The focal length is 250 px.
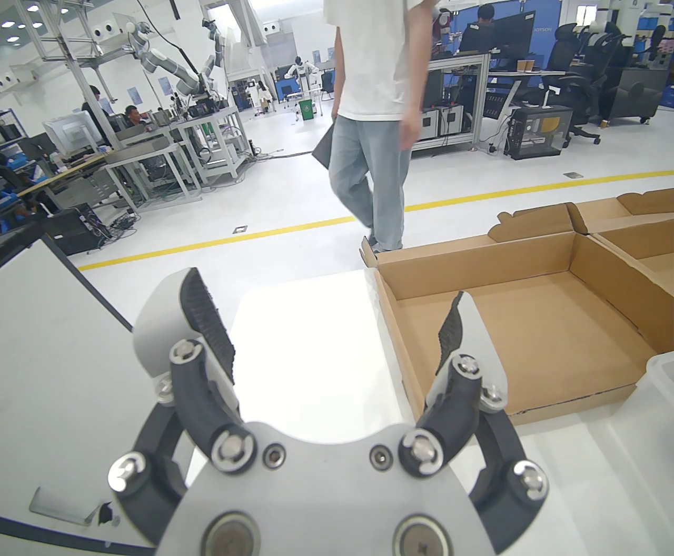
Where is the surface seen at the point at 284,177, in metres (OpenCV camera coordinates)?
(-0.549, -1.311, 3.142)

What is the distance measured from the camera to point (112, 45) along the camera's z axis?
268.6cm

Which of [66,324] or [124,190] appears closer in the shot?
[66,324]

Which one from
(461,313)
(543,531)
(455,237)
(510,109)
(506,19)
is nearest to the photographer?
(461,313)

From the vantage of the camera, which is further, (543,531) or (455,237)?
(455,237)

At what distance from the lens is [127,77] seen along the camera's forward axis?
144.81 inches

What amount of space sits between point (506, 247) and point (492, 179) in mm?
2308

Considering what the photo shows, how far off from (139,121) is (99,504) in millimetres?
4536

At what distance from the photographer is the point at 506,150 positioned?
2.53 m

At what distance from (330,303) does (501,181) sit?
2429 mm

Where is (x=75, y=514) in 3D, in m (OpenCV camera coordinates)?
(-0.407, 0.373, 0.344)

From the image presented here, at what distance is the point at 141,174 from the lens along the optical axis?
3369 mm

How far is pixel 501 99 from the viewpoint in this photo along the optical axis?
247.3cm

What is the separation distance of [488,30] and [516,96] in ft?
2.49

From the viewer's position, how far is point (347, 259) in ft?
5.51

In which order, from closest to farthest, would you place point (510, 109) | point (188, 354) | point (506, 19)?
point (188, 354) < point (506, 19) < point (510, 109)

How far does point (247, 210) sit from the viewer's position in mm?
2571

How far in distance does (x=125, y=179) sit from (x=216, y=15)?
8.469 feet

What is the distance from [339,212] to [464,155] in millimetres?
1660

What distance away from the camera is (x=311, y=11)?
460.4 centimetres

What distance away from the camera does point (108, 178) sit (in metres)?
3.35

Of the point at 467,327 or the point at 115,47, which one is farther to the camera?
the point at 115,47

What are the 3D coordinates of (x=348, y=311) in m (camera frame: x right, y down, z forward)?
(0.033, 0.049, 0.414)
